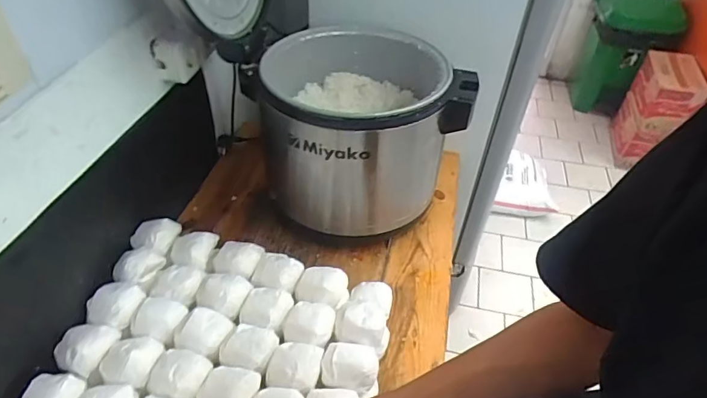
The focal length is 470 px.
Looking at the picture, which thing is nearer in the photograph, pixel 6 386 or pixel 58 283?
pixel 6 386

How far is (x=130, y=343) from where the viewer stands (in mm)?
698

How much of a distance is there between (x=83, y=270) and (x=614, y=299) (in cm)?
74.0

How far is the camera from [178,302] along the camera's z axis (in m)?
0.76

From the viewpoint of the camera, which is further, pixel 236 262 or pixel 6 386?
pixel 236 262

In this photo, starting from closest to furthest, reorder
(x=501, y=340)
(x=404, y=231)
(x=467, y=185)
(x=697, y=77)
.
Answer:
1. (x=501, y=340)
2. (x=404, y=231)
3. (x=467, y=185)
4. (x=697, y=77)

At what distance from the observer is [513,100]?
1111mm

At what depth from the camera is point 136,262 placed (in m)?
0.80

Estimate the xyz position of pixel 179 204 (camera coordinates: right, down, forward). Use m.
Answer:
(-0.390, 0.011, 1.038)

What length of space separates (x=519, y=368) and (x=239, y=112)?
0.94 metres

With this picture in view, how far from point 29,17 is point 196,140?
446mm

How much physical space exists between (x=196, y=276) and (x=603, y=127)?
2468mm

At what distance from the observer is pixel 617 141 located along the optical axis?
2106 millimetres

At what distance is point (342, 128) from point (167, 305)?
404mm

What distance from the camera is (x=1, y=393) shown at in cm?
62.0

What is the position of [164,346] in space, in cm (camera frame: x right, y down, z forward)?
(-29.3, 22.8, 71.5)

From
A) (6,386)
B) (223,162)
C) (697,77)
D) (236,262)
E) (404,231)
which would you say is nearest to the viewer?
(6,386)

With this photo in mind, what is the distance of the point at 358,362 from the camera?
0.69m

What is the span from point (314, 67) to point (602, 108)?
2.01 metres

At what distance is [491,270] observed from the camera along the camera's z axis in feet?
5.86

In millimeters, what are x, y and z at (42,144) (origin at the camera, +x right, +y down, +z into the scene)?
(-430, -76, 636)

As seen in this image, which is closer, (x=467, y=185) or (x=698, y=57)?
(x=467, y=185)

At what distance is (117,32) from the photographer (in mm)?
721
